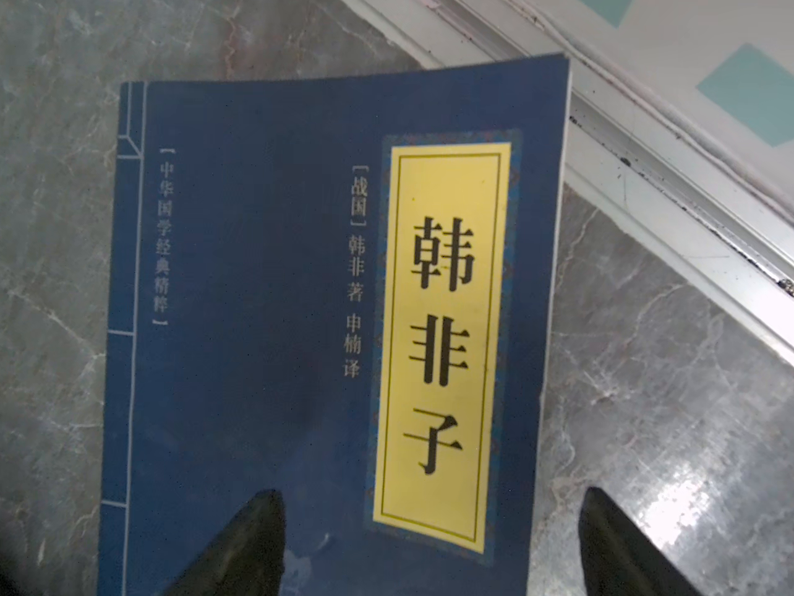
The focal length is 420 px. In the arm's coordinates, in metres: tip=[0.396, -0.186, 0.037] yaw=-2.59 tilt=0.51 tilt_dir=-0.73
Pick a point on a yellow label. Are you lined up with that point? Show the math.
Yellow label: pixel (447, 208)
Spot straight below the gripper: (439, 502)
Gap right in the picture ~ 0.002 m
Gap up in the picture ~ 0.068 m
Picture right, in the arm's axes = (cos(yaw), sin(yaw)) = (cos(-2.59), sin(-2.59)) = (-0.852, -0.524)
Picture up, in the arm's axes = (-sin(yaw), cos(yaw)) = (0.524, -0.852)
Move = gap right * picture right + gap up * picture up = 0.002 * (-0.852, -0.524) + 0.068 * (0.524, -0.852) = (0.034, -0.059) m
Target = tip + move = (0.396, -0.186) + (0.034, -0.059) = (0.430, -0.245) m
Length of the move = sqrt(0.034**2 + (-0.059)**2) = 0.068 m
Lined up (within 0.02 m)? 0.068 >= 0.02, so no
